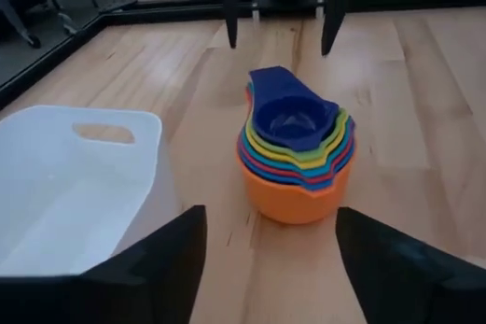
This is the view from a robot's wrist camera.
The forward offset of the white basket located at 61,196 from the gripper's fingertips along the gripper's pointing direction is 14.5 centimeters.
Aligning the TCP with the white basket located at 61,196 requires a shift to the left.
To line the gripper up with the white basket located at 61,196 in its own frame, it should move 17.9 centimeters to the left and 5.7 centimeters down.
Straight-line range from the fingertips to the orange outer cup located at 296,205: 9.3 centimeters.
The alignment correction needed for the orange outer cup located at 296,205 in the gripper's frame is 1.9 centimeters to the right and 3.5 centimeters down.
